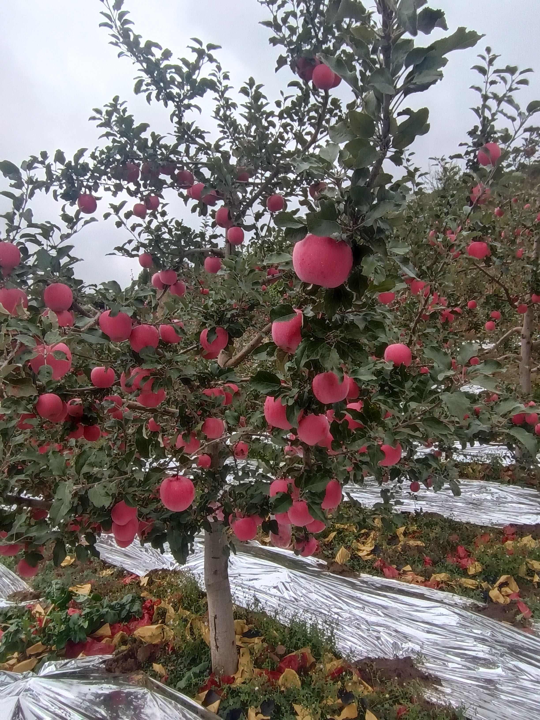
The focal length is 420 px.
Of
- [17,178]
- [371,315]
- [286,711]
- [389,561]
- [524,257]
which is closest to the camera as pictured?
[371,315]

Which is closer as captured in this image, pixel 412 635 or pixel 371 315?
pixel 371 315

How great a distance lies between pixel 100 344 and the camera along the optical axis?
1741 millimetres

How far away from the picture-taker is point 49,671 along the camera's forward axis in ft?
6.55

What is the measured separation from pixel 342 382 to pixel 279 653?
2.04m

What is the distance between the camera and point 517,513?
3.58 metres

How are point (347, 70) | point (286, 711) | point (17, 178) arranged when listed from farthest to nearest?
point (286, 711) > point (17, 178) > point (347, 70)

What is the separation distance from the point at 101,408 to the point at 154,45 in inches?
83.1

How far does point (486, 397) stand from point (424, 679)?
1871 mm

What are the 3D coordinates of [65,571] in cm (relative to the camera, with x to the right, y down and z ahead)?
(-158, 163, 323)

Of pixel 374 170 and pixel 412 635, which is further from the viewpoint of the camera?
pixel 412 635

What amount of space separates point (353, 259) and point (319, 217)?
0.38 feet

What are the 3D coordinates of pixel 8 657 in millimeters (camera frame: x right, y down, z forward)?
(-1443, 1646, 2312)

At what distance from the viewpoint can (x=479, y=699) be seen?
195 cm

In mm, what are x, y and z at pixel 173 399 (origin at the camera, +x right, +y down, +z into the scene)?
(-373, 155, 1627)

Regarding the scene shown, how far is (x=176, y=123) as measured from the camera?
251 cm

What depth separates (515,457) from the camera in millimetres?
3773

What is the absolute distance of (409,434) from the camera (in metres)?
1.25

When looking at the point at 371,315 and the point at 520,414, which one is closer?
the point at 371,315

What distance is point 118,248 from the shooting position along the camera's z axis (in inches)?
96.4

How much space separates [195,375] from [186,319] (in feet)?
1.12

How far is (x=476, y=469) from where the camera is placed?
4285 mm

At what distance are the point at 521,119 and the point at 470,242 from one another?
662mm
